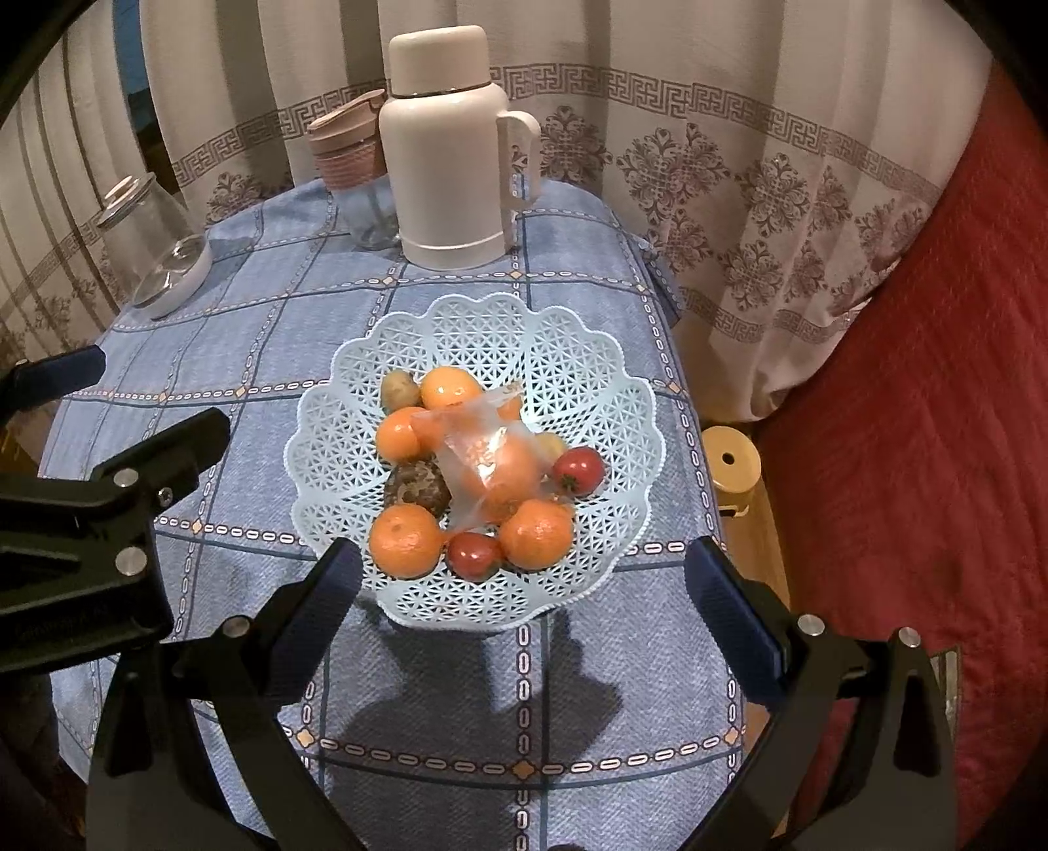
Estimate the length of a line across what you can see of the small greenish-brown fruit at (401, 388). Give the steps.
True size: about 2.7 cm
Endpoints: (379, 395), (418, 384)
Apparent size = sqrt((418 - 379)^2 + (395 - 384)^2) = 41 px
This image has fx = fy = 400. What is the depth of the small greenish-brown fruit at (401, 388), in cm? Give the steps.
Distance from the camera = focal length * true size / apparent size = 400 * 2.7 / 41 = 26.3 cm
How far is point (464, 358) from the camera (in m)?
0.292
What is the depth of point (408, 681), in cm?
18.8
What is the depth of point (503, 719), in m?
0.177
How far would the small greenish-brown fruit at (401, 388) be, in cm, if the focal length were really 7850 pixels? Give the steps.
Distance from the camera = focal length * true size / apparent size = 7850 * 2.7 / 41 = 517.0 cm
